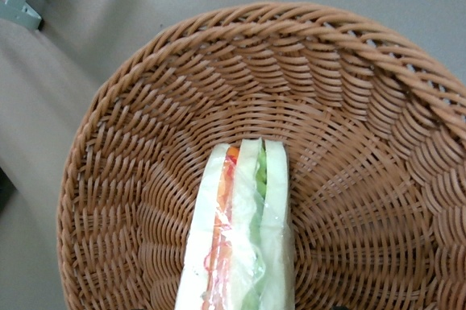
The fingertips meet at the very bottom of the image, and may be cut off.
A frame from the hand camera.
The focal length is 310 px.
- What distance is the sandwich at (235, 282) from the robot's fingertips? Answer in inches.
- Roughly 1.2 inches.
